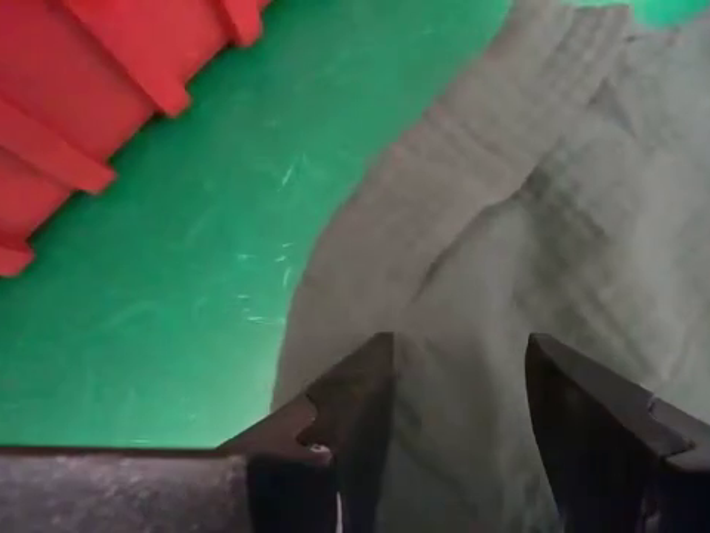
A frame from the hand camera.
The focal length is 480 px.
By my estimate, the bin wall at (14, 163) is 0.117 meters from the camera.
From the lens, the spot at pixel (221, 119) is about 0.152 meters away.
The z-distance from the camera to the spot at pixel (482, 67) is 0.142 meters.
From the lens, the spot at pixel (428, 434) is about 0.117 meters away.
Between the spot at pixel (354, 51) and the spot at pixel (568, 459), the more distant from the lens is the spot at pixel (354, 51).
Seen from the camera, the spot at pixel (533, 142) lies at a depth of 0.136 meters.
The spot at pixel (268, 361) is at a depth of 0.134 meters.
